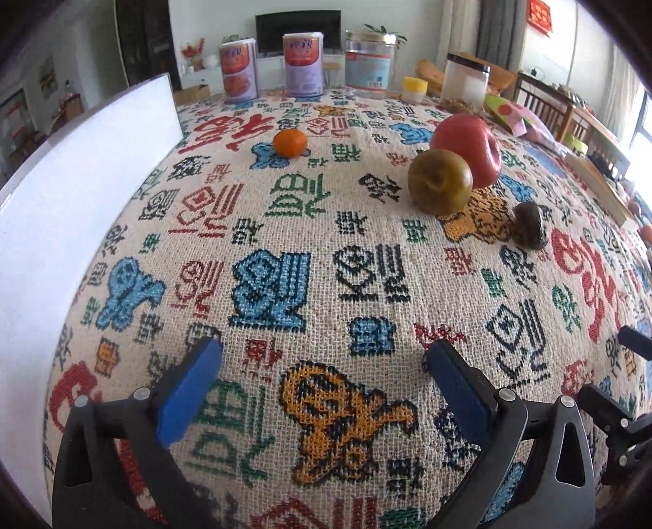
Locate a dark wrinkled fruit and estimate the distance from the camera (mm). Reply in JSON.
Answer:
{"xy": [530, 230], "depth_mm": 136}

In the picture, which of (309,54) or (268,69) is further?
(268,69)

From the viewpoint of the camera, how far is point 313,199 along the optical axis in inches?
6.93

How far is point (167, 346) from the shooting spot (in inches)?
4.31

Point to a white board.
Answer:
(82, 195)

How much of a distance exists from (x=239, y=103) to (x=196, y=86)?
2.56m

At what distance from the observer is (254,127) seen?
266 millimetres

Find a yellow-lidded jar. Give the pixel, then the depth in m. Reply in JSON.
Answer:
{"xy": [415, 88], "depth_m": 0.328}

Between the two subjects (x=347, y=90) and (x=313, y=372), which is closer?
(x=313, y=372)

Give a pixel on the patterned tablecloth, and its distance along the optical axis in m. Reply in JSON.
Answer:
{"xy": [285, 252], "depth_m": 0.146}

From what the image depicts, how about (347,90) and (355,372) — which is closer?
(355,372)

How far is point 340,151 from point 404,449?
9.28 inches

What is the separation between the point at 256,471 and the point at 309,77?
0.46 metres

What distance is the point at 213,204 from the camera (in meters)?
0.18

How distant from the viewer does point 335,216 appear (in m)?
0.17

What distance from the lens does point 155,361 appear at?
10.4 cm

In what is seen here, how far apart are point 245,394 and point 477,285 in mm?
139

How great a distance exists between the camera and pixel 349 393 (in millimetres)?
99

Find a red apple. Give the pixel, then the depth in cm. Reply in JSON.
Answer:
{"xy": [467, 147], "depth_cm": 15.0}

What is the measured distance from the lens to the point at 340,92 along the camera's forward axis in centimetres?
36.8

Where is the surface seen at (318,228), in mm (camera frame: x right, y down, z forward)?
(-3, -26, 158)

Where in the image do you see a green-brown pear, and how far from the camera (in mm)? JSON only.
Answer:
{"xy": [440, 186], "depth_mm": 143}

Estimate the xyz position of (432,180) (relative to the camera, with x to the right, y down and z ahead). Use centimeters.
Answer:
(7.1, -5.8, 14.5)
